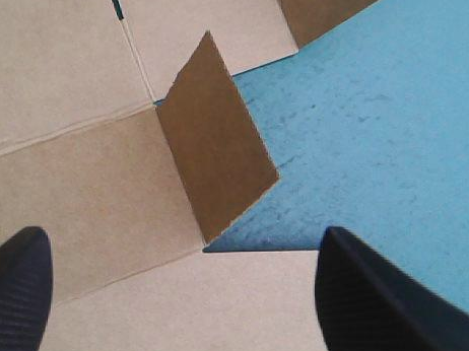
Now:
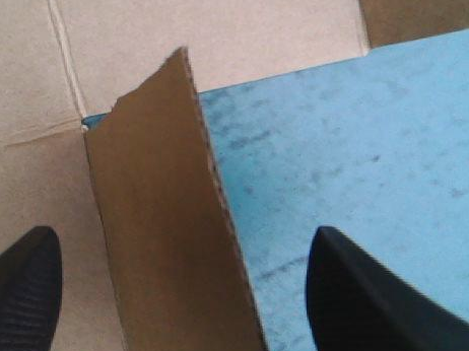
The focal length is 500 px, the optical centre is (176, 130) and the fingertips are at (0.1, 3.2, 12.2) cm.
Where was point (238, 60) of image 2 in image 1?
[231, 63]
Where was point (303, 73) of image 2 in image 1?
[266, 66]
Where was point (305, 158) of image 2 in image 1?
[275, 110]
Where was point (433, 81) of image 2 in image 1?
[337, 62]
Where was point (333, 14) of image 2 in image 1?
[276, 34]
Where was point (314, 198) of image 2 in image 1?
[283, 130]
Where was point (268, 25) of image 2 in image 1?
[244, 44]
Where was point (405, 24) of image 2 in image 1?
[310, 31]
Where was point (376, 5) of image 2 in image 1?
[297, 26]
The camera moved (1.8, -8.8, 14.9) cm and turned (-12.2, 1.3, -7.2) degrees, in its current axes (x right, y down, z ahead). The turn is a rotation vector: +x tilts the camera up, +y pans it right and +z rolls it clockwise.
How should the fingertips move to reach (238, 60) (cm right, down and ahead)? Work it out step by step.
In image 1: (231, 63)
Lens distortion: small
Corrected for the turn = (231, 63) rotated by (12.2, -1.3, 7.2) degrees = (237, -42)
Shift in y = -42 − 60 = -102 px
Pixels from centre = -42 − 130 = -172 px
Depth = (focal length × move down − pixels from centre × move ahead) ÷ shift = (500 × (-8.8) − (-172) × 14.9) ÷ (-102) = (-4400 − (-2562.8)) ÷ (-102) = -1837.2 ÷ (-102) = 18.0 cm
Right of the camera = (x − centre x) × depth ÷ focal length = (238 − 176) × 18.0 ÷ 500 = 2.2 cm
Down from the camera = (y − centre y) × depth ÷ focal length = (60 − 130) × 18.0 ÷ 500 = -2.5 cm
From the fingertips = (right, down, depth) − fingertips = (2.2, -2.5, 18.0) − (0.1, 3.2, 12.2) = (2.1, -5.7, 5.8) cm
Between the fingers? no
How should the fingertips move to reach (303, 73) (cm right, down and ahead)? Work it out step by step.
In image 1: (266, 66)
Lens distortion: small
Corrected for the turn = (266, 66) rotated by (12.2, -1.3, 7.2) degrees = (273, -34)
Shift in y = -34 − 73 = -107 px
Pixels from centre = -34 − 130 = -164 px
Depth = (focal length × move down − pixels from centre × move ahead) ÷ shift = (500 × (-8.8) − (-164) × 14.9) ÷ (-107) = (-4400 − (-2443.6)) ÷ (-107) = -1956.4 ÷ (-107) = 18.3 cm
Right of the camera = (x − centre x) × depth ÷ focal length = (303 − 176) × 18.3 ÷ 500 = 4.6 cm
Down from the camera = (y − centre y) × depth ÷ focal length = (73 − 130) × 18.3 ÷ 500 = -2.1 cm
From the fingertips = (right, down, depth) − fingertips = (4.6, -2.1, 18.3) − (0.1, 3.2, 12.2) = (4.5, -5.3, 6.1) cm
Between the fingers? no
